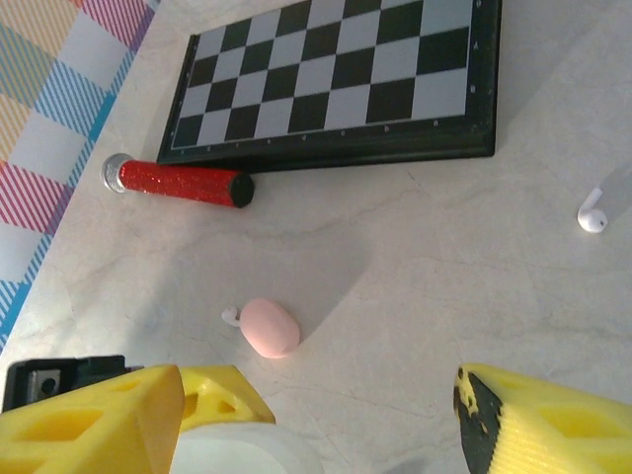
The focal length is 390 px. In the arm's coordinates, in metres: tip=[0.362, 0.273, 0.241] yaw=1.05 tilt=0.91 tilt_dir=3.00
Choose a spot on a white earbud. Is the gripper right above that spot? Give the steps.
White earbud: pixel (593, 221)
Where the gripper would land: (451, 382)
Offset right in the picture: about 0.109 m
Offset up in the picture: about 0.102 m
Picture right, in the arm's axes = (cos(yaw), sin(yaw)) = (cos(1.05), sin(1.05)) = (0.498, 0.867)
Picture up, in the arm's axes = (-sin(yaw), cos(yaw)) = (-0.867, 0.498)
Move = offset right * picture right + offset up * picture up = 0.109 * (0.498, 0.867) + 0.102 * (-0.867, 0.498) = (-0.034, 0.145) m
Goal = tip + move = (0.362, 0.273) + (-0.034, 0.145) = (0.328, 0.418) m
Distance to move = sqrt((-0.034)^2 + 0.145^2) = 0.149 m
Lined up (within 0.02 m)? 0.149 >= 0.02, so no
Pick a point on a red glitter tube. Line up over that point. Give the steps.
Red glitter tube: pixel (215, 187)
Where the gripper would land: (451, 382)
Offset right in the picture: about -0.202 m
Offset up in the picture: about 0.191 m
Picture right, in the arm's axes = (cos(yaw), sin(yaw)) = (cos(1.05), sin(1.05)) = (0.498, 0.867)
Picture up, in the arm's axes = (-sin(yaw), cos(yaw)) = (-0.867, 0.498)
Move = offset right * picture right + offset up * picture up = -0.202 * (0.498, 0.867) + 0.191 * (-0.867, 0.498) = (-0.266, -0.080) m
Goal = tip + move = (0.362, 0.273) + (-0.266, -0.080) = (0.096, 0.193) m
Distance to move = sqrt((-0.266)^2 + (-0.080)^2) = 0.278 m
Already lined up (within 0.02 m)? 0.278 >= 0.02, so no
